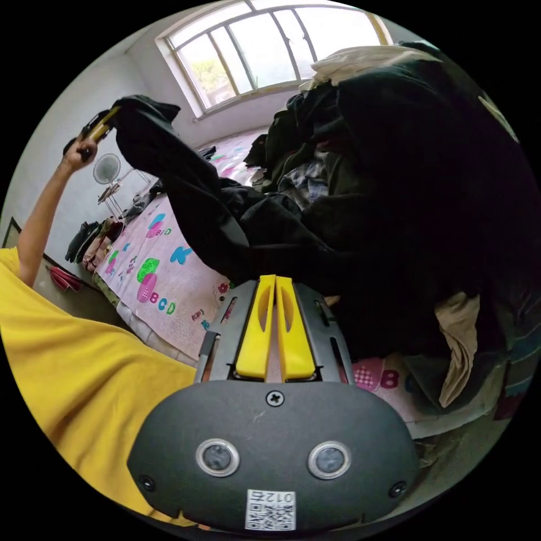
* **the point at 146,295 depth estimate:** 45.9 cm
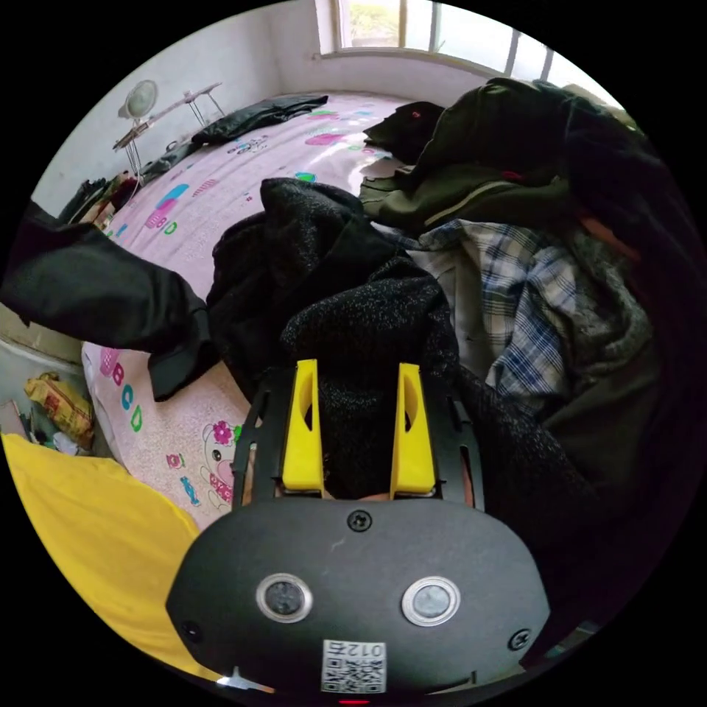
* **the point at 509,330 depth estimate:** 15.8 cm
